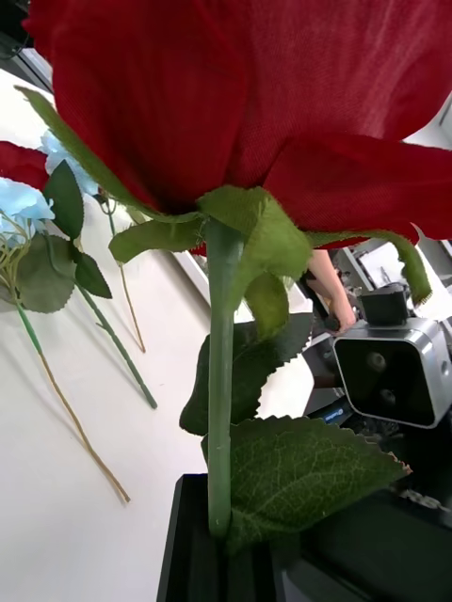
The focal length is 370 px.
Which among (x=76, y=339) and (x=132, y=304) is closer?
(x=76, y=339)

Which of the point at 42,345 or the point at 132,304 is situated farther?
the point at 132,304

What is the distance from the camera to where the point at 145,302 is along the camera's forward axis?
1.704 ft

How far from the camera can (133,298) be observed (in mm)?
501

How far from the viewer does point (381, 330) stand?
161 mm

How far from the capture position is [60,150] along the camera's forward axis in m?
0.381

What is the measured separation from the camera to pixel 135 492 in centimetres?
33.9

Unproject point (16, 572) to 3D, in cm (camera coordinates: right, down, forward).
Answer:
(-13.2, 17.4, 23.4)

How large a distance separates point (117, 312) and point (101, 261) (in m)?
0.077

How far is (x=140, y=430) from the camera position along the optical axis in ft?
1.264

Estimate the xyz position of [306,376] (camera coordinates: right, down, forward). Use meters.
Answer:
(0.212, 0.194, 0.946)

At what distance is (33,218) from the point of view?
328 millimetres

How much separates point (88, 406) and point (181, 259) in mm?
335

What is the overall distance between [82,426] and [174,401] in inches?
5.65

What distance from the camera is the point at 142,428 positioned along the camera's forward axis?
0.389 metres

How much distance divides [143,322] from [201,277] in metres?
0.167

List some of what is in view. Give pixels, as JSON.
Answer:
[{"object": "held bloom", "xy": [246, 93]}]

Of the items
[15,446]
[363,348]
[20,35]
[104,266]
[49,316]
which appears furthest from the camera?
[20,35]
